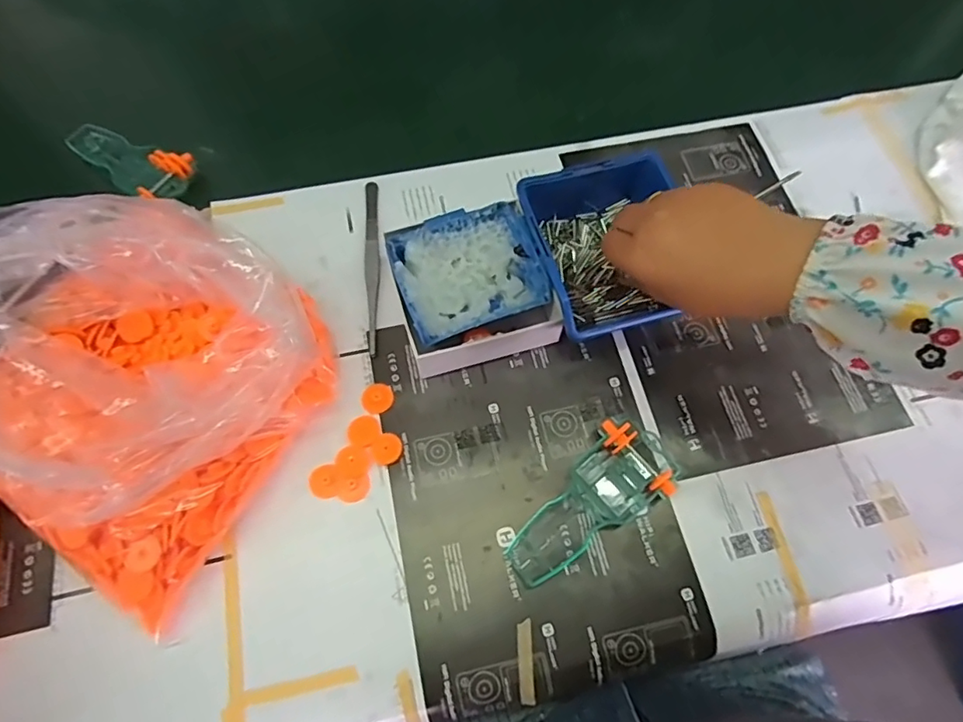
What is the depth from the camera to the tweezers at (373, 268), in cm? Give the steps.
Opposite edges: (372, 181), (372, 356)
Physical size across the view ≈ 13.8 cm
Size in the image = 356 - 181 = 175 px
Focal length ≈ 540 px
Depth = focal length · physical size / size in the image = 540 · 13.8 / 175 = 42.6 cm
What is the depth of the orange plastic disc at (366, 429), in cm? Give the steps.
Opposite edges: (347, 431), (381, 431)
Physical size across the view ≈ 2.4 cm
Size in the image = 381 - 347 = 34 px
Depth = focal length · physical size / size in the image = 540 · 2.4 / 34 = 38.1 cm
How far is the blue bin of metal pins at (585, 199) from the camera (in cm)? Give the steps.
Opposite edges: (588, 164), (634, 326)
Physical size across the view ≈ 12.4 cm
Size in the image = √((634 - 588)² + (326 - 164)²) = 168 px
Depth = focal length · physical size / size in the image = 540 · 12.4 / 168 = 39.9 cm
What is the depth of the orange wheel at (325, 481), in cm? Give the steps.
Opposite edges: (324, 464), (324, 499)
Physical size across the view ≈ 2.4 cm
Size in the image = 499 - 464 = 35 px
Depth = focal length · physical size / size in the image = 540 · 2.4 / 35 = 37.0 cm
